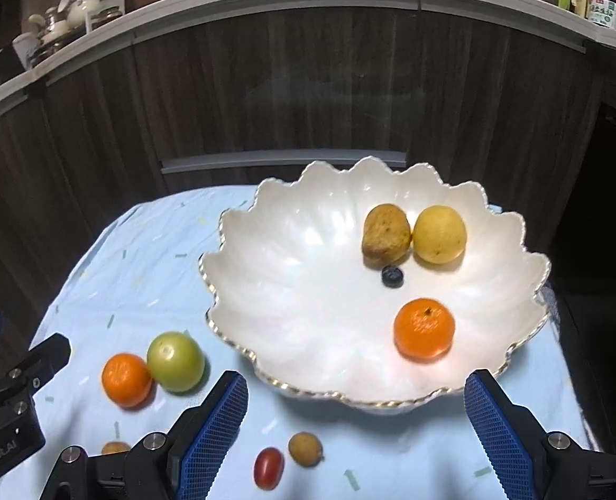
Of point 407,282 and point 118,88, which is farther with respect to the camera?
point 118,88

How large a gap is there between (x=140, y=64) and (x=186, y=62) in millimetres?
120

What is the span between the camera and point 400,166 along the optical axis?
2.174 feet

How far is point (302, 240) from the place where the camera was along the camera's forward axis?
342 mm

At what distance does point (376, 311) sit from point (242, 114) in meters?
0.54

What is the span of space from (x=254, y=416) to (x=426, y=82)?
605mm

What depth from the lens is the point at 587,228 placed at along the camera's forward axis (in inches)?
19.61

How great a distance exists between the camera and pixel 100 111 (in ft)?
2.12

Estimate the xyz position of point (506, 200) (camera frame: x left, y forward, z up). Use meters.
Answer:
(-0.460, 0.659, 0.129)

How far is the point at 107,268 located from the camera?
35.5 centimetres

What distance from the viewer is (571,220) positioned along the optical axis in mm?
561

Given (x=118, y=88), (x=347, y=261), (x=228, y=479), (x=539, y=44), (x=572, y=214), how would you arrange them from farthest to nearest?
(x=118, y=88)
(x=572, y=214)
(x=539, y=44)
(x=347, y=261)
(x=228, y=479)

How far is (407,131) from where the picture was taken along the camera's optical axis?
610 millimetres

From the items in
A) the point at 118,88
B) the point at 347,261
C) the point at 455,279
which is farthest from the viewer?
the point at 118,88

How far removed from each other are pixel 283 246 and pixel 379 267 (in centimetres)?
9.8

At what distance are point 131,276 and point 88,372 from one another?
0.413ft

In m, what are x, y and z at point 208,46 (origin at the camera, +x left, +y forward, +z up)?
(0.212, 0.542, 0.411)

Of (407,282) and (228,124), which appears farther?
(228,124)

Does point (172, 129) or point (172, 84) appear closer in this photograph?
point (172, 84)

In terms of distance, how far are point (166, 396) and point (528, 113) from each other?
748 mm

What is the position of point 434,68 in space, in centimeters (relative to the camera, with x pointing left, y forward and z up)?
(-22.1, 51.2, 35.0)

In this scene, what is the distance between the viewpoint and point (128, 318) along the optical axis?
29.4cm

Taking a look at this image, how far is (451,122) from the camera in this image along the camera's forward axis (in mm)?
576
